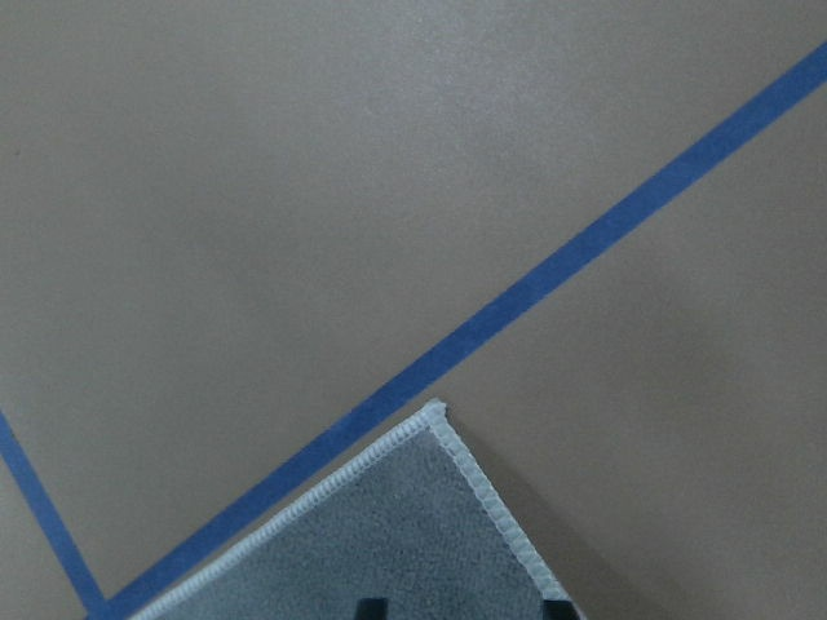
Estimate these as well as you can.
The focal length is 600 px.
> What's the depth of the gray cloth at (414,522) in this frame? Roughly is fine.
21 cm
